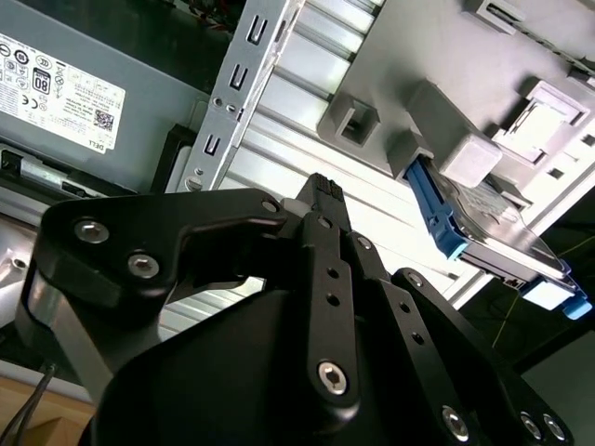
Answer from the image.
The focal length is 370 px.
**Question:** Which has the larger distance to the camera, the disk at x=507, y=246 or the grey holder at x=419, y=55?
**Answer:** grey holder

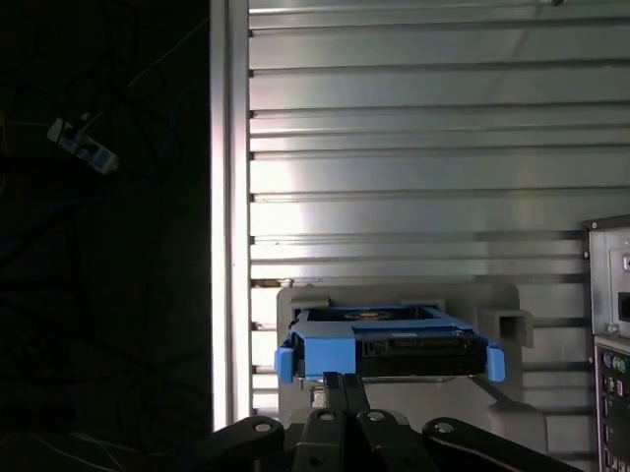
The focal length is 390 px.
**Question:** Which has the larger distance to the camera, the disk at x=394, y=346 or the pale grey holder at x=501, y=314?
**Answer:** pale grey holder

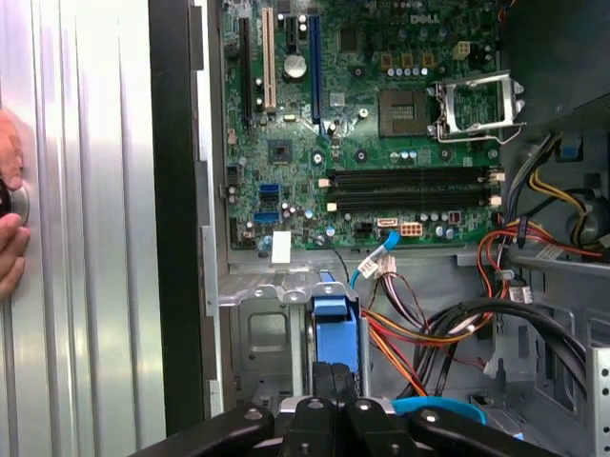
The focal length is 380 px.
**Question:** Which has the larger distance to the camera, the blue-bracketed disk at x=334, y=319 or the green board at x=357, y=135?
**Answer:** green board

